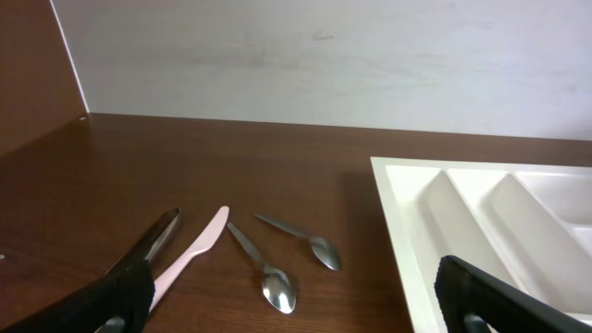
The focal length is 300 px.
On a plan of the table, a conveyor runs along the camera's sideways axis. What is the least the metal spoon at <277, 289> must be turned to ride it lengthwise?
53 deg
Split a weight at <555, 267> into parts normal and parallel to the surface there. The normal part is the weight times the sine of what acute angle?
11 deg
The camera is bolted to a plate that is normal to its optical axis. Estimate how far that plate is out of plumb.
31 deg
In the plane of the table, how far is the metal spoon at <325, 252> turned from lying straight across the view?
42 deg
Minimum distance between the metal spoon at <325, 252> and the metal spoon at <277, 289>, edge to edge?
4.0 centimetres
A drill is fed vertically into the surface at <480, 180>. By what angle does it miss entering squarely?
82 deg
